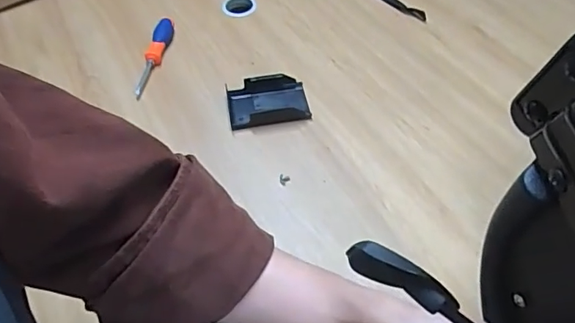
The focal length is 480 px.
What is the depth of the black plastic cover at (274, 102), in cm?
77.8
